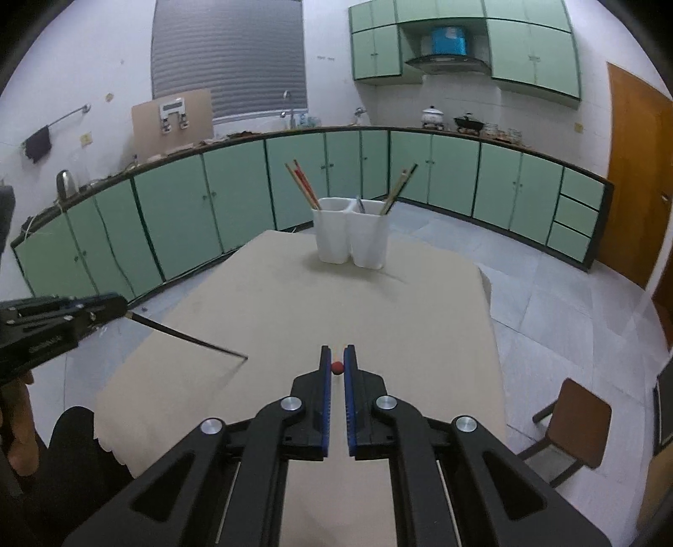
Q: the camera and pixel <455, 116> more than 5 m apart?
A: No
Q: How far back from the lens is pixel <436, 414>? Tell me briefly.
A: From the viewpoint of this photo, pixel <436, 414> is 0.26 m away.
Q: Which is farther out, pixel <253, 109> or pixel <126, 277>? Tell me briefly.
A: Comparing how far pixel <253, 109> and pixel <126, 277> are from the camera, the farther is pixel <253, 109>.
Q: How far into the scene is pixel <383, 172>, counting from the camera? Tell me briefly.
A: From where the picture was taken, pixel <383, 172> is about 2.41 m away.
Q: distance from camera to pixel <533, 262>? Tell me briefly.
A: Seen from the camera, pixel <533, 262> lies at a depth of 1.50 m.
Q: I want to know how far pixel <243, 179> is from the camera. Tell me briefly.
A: Pixel <243, 179> appears at a camera distance of 1.49 m.
